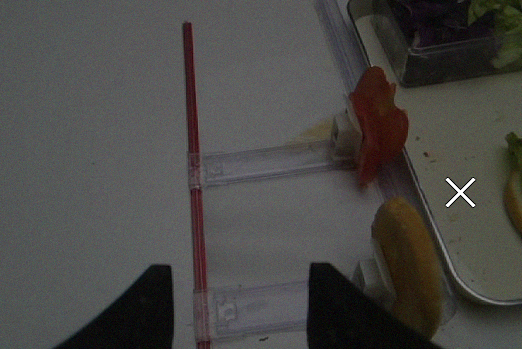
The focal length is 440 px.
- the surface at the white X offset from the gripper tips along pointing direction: 240 mm.
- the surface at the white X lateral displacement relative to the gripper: Right by 188 mm.
